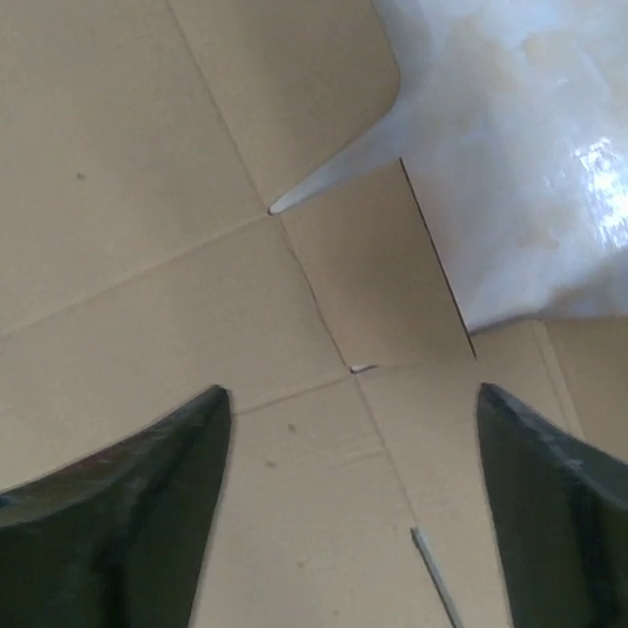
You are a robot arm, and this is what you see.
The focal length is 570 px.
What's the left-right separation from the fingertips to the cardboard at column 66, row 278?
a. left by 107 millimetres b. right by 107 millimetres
a.

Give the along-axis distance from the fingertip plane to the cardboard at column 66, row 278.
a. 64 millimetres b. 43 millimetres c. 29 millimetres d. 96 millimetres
a.

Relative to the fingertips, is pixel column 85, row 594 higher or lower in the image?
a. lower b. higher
a.

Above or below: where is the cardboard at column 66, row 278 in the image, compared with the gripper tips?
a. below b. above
b.

